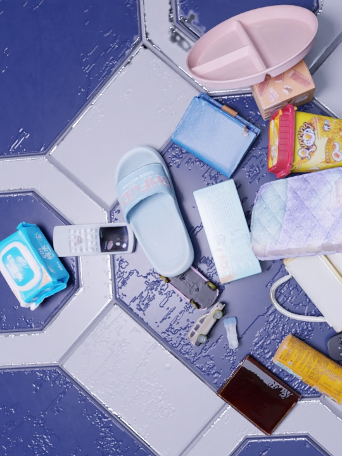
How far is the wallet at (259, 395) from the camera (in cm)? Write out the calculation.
Edges: (232, 373), (285, 416)
True span ≈ 12.1 cm
Span in the image = √((285 − 232)² + (416 − 373)²) = 68 px
Focal length ≈ 580 px
Distance from the camera = focal length × true span / span in the image = 580 × 12.1 / 68 = 103.2 cm
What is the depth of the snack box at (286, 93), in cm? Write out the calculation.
Edges: (256, 102), (312, 78)
True span ≈ 10.6 cm
Span in the image = √((312 − 256)² + (102 − 78)²) = 61 px
Distance from the camera = focal length × true span / span in the image = 580 × 10.6 / 61 = 100.8 cm
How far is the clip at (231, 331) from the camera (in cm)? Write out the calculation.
Edges: (229, 316), (232, 349)
True span ≈ 5.8 cm
Span in the image = √((232 − 229)² + (349 − 316)²) = 33 px
Distance from the camera = focal length × true span / span in the image = 580 × 5.8 / 33 = 101.9 cm
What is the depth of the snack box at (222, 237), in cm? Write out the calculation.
Edges: (212, 185), (242, 278)
True span ≈ 17.3 cm
Span in the image = √((242 − 212)² + (278 − 185)²) = 98 px
Distance from the camera = focal length × true span / span in the image = 580 × 17.3 / 98 = 102.4 cm
